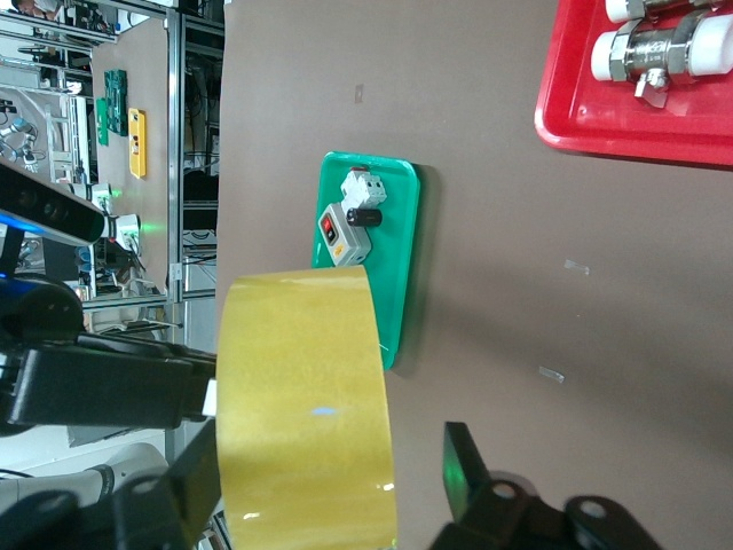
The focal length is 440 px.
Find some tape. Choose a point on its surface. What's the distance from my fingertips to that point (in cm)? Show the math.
Where the fingertips would meet: at (340, 438), depth ≈ 16.4 cm
Tape: at (304, 441), depth ≈ 12.4 cm
Forward = object depth - fingertip depth = 12.4 - 16.4 = -4.0 cm
Right of the fingertips ≈ -0.8 cm
Down from the fingertips ≈ -1.4 cm
Straight-line distance = √(forward² + right² + down²) = √((-4.0)² + (-0.8)² + (-1.4)²) = 4.3 cm
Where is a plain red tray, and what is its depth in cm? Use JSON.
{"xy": [584, 115], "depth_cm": 45.1}
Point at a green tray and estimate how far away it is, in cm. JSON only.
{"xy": [387, 260], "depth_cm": 72.6}
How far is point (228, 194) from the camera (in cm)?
131.7
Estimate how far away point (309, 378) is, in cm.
13.0
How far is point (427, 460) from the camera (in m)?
0.69
